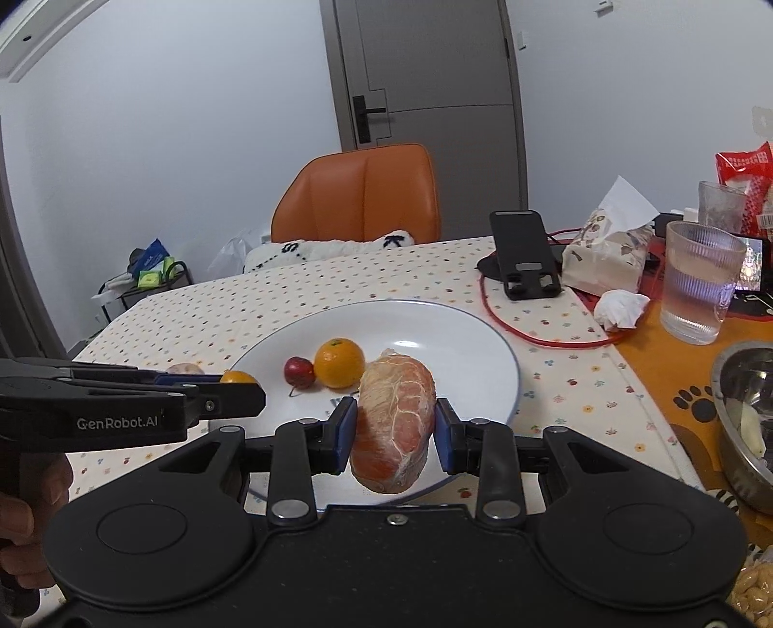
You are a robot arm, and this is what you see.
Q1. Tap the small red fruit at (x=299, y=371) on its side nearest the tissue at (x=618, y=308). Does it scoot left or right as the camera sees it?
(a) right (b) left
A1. b

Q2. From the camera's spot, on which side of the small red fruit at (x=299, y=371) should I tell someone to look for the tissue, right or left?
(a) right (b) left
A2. a

